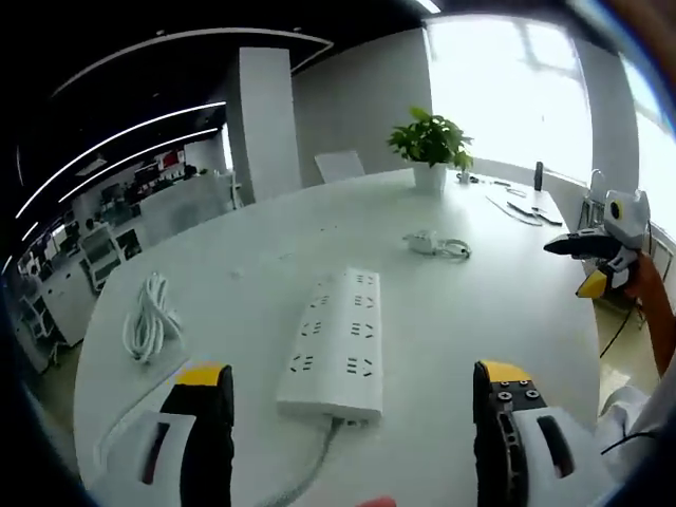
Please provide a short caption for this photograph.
A gripper is positioned above a white table in an office, with electrical items and foliage in view.

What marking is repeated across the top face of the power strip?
Dark socket slots

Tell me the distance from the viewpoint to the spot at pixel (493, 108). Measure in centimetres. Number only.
137.5

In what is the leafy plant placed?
A white pot

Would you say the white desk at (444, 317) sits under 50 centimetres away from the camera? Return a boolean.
true

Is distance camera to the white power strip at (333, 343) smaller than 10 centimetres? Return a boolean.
false

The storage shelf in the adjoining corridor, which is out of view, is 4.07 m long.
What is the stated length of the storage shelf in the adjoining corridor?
The storage shelf is stated to be 4.07 m long.

